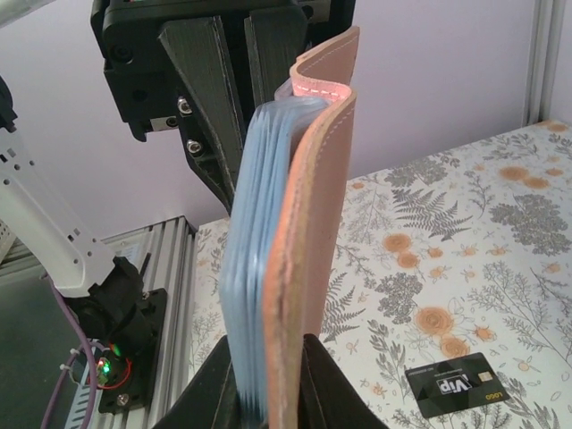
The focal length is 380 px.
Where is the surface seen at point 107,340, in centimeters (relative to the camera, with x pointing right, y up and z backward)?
(-23.6, -16.7, -49.2)

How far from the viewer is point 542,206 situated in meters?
0.568

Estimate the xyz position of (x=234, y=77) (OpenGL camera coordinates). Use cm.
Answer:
(-1.6, 4.3, -12.0)

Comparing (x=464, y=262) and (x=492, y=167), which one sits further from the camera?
(x=492, y=167)

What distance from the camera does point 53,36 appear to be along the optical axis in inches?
22.81

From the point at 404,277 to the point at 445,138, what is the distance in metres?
0.373

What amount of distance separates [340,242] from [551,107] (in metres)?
0.489

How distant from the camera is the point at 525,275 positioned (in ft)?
1.591

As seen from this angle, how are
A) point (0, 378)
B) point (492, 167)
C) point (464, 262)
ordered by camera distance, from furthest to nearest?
point (492, 167), point (0, 378), point (464, 262)

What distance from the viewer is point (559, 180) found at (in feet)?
1.972

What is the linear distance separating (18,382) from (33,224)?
0.326 meters

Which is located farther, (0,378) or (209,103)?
(0,378)

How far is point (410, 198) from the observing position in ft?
2.164

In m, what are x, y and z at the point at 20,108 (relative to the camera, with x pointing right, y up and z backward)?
(-0.457, 0.182, -0.632)

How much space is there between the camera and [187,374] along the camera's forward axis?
49.9cm

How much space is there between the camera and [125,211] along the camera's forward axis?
778 millimetres

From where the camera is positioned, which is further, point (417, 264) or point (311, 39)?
point (417, 264)

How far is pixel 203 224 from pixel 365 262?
1.281 ft

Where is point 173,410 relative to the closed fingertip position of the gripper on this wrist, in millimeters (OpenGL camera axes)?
(-15, 4, 36)

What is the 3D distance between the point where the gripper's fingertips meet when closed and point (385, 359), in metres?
0.390

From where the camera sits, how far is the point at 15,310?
0.686 metres

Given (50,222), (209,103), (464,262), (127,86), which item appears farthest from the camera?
(464,262)

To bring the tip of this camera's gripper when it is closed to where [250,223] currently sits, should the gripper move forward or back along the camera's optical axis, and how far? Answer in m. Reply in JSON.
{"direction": "back", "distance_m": 0.031}

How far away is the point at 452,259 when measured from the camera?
0.533 meters

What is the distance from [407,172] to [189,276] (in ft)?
1.433

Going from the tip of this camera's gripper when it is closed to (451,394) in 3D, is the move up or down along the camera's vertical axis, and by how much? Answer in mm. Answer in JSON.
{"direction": "down", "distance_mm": 149}

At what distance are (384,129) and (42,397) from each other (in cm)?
71.4
